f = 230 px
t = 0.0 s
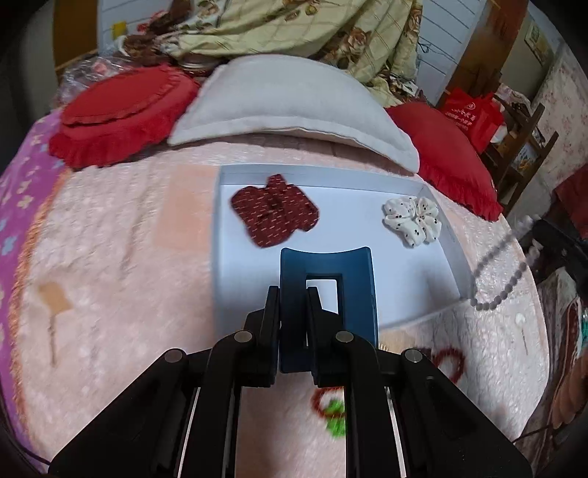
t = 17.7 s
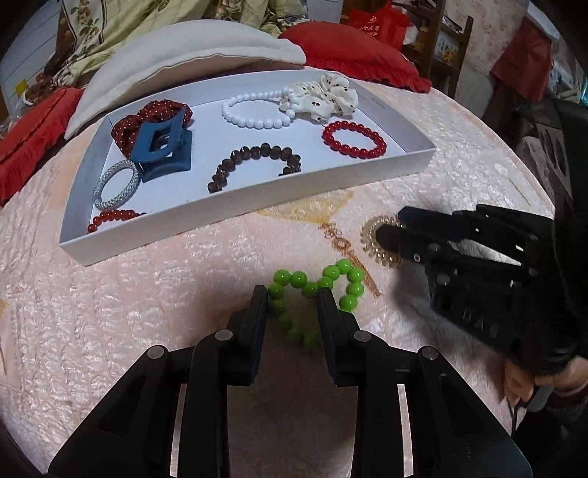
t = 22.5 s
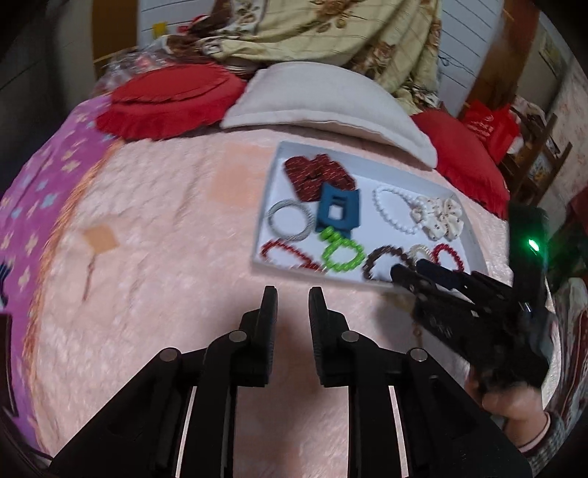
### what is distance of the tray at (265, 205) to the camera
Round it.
About 0.27 meters.

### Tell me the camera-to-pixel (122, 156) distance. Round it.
Approximately 0.29 meters.

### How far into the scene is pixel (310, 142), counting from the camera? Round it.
I'd say 0.38 meters.

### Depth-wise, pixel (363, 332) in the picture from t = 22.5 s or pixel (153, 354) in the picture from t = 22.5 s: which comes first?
Pixel (153, 354) in the picture from t = 22.5 s, by the look of it.

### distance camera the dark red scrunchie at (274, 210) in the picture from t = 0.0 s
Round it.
0.24 meters or so.

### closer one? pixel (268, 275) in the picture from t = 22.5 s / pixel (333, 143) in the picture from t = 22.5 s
Pixel (268, 275) in the picture from t = 22.5 s is nearer.

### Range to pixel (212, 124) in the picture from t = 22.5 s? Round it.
Approximately 0.36 meters.

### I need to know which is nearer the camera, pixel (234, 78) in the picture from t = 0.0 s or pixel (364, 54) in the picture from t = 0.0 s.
Pixel (234, 78) in the picture from t = 0.0 s is nearer.

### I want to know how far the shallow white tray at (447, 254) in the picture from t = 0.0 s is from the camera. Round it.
The shallow white tray at (447, 254) in the picture from t = 0.0 s sits about 0.29 meters away.

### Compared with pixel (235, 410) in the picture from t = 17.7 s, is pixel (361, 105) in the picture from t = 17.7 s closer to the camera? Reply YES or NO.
NO

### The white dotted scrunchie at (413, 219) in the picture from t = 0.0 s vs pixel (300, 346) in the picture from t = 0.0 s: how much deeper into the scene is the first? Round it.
Around 0.18 meters, I think.

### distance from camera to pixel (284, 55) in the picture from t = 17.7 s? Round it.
That's 0.28 meters.

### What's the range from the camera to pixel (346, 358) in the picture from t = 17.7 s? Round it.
Maybe 0.07 meters.

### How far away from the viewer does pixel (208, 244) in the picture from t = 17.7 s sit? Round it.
Around 0.14 meters.

